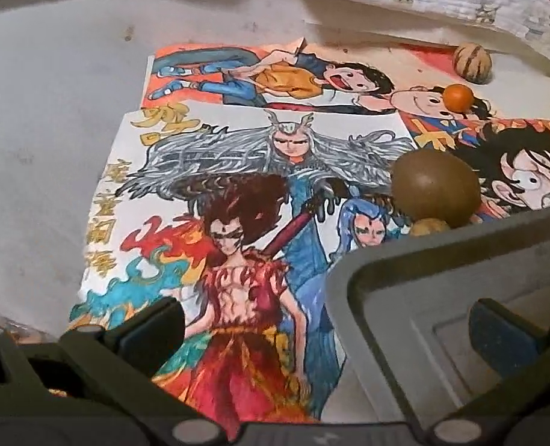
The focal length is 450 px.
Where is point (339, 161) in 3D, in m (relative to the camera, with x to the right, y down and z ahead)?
(0.051, -0.048, 0.347)

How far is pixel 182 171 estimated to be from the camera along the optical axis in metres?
0.32

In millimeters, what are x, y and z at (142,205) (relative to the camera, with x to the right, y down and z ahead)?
(-86, -10, 281)

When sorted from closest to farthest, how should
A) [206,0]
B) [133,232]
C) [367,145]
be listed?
[133,232], [367,145], [206,0]

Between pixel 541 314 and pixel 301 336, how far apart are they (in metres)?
0.15

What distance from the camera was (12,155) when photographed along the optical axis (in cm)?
57.1

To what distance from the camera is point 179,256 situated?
26.2 centimetres

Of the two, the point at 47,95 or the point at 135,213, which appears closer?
the point at 135,213

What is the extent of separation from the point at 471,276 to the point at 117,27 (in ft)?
1.53

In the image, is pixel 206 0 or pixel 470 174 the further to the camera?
pixel 206 0

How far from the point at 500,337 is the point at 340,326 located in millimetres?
103

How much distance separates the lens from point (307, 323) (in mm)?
239

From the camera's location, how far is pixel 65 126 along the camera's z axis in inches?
21.74

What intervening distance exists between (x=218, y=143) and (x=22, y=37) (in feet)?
1.13

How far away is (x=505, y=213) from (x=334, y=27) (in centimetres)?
31.3

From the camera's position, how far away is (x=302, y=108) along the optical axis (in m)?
0.42

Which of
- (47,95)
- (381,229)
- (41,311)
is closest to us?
(381,229)

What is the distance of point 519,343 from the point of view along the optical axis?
0.10m

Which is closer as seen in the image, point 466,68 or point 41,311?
point 466,68

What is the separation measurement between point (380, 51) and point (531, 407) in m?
0.52

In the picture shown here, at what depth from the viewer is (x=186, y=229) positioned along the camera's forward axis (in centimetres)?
27.5

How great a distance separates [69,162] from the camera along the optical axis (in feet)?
1.94

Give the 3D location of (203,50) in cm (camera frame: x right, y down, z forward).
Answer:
(-8.7, -19.9, 48.7)
